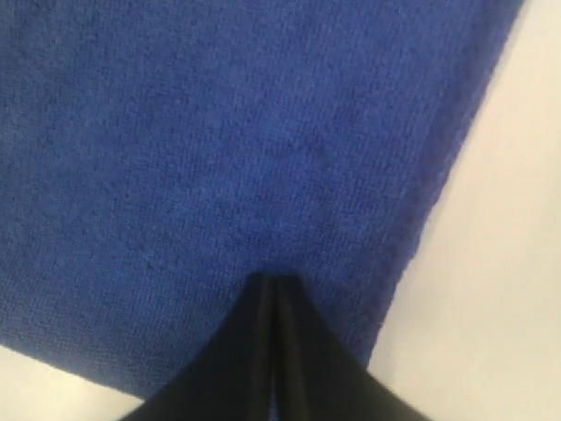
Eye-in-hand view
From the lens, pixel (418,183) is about 0.10 m away.
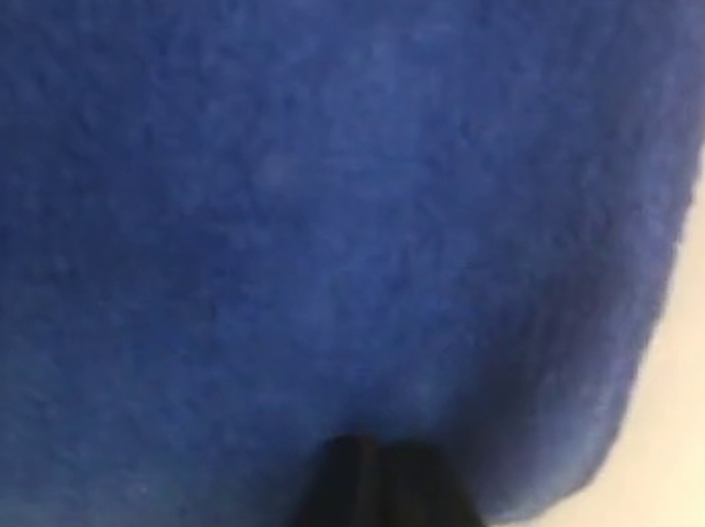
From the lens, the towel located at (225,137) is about 0.10 m away.
